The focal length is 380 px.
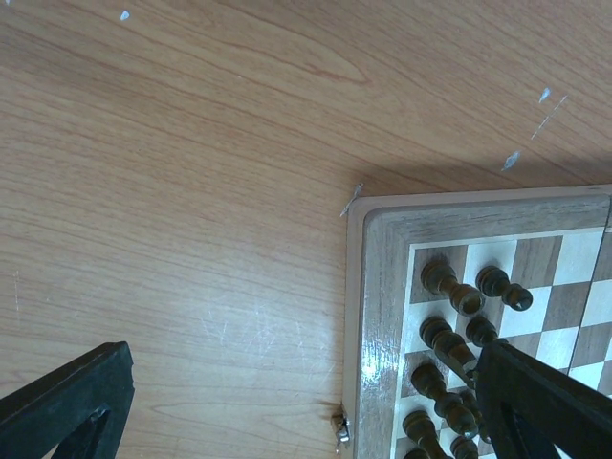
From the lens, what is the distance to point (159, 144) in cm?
16.7

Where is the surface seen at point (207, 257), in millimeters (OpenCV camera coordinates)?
(-48, 13, 188)

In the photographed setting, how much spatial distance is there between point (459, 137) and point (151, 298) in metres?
0.18

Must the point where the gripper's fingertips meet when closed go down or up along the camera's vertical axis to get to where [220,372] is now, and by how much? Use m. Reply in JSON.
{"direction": "down", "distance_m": 0.045}

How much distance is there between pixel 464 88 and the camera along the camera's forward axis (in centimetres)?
19.2

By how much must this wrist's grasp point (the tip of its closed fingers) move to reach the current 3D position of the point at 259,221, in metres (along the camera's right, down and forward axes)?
(-0.022, -0.039, 0.093)

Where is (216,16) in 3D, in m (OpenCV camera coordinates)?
(-0.036, -0.091, 0.157)

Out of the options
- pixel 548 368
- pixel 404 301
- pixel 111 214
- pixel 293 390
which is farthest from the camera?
pixel 293 390

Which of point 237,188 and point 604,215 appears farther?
point 604,215

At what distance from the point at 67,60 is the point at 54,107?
2.0 centimetres

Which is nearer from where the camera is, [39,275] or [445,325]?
[39,275]

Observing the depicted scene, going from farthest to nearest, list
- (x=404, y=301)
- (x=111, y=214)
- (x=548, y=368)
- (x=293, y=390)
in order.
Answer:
(x=293, y=390), (x=404, y=301), (x=111, y=214), (x=548, y=368)

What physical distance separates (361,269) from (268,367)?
83 mm

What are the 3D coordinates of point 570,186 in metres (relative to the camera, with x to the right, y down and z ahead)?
(0.161, -0.027, 0.222)

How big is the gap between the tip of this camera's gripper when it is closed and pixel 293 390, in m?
0.14

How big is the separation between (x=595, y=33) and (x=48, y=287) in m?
0.31

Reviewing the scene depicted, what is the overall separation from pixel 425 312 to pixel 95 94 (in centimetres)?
18.7

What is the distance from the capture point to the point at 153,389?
202mm

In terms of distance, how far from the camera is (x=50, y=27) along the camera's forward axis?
14.6 centimetres

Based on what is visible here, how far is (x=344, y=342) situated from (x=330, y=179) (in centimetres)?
9.8

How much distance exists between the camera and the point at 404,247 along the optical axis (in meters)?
0.18

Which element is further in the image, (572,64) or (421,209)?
(572,64)

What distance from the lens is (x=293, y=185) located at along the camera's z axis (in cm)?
18.7

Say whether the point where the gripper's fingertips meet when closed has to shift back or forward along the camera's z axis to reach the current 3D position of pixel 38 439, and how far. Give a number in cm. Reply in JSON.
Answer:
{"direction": "back", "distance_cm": 3.3}

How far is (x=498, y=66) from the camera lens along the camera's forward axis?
0.631 feet

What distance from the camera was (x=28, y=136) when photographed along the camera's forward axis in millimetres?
155

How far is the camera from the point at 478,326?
20.4cm
